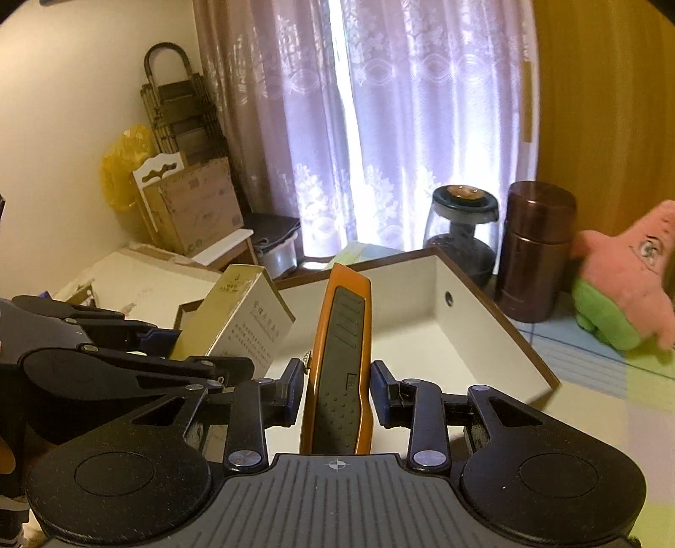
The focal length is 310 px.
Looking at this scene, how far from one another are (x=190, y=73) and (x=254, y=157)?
818 mm

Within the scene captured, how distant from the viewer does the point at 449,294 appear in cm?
39.3

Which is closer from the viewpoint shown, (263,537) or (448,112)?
(263,537)

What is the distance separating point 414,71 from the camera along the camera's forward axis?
3.453 ft

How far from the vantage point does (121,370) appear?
0.097m

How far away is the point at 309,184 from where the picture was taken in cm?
169.6

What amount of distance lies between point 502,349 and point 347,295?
0.219 meters

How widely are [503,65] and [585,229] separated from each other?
952 mm

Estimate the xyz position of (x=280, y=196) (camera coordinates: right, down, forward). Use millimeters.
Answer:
(-339, -581, 1862)

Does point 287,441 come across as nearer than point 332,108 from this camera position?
Yes

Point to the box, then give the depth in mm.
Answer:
(422, 337), 429 mm

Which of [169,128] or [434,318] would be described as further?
[169,128]

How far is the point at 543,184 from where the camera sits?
1.227ft

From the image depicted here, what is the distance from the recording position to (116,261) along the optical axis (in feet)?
4.813

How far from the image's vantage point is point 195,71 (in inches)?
63.21

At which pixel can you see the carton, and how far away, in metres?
[241, 312], 0.189 metres

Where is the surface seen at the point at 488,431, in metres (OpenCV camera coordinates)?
(0.037, 0.034, 0.064)

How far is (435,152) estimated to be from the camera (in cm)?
124.9

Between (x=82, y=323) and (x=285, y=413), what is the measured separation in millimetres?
126
